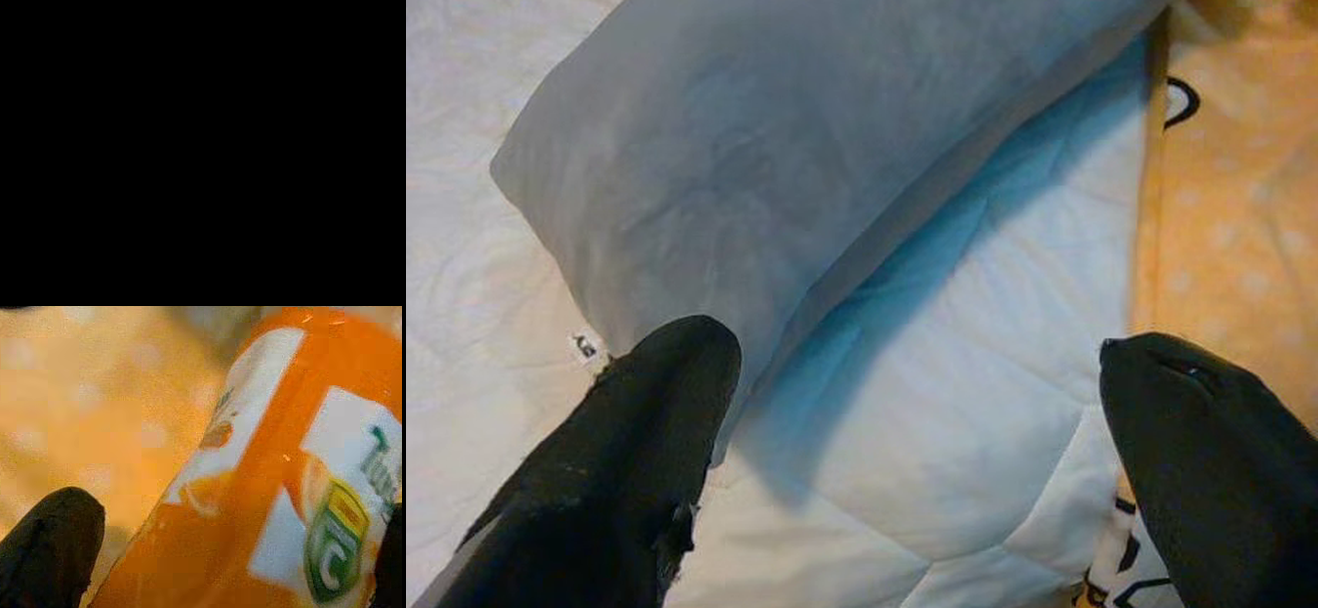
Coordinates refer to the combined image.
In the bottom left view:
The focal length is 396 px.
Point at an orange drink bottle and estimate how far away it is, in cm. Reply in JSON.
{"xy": [264, 539], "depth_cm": 7.0}
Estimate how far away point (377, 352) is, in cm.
8.2
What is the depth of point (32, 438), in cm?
12.0
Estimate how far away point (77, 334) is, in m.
0.124
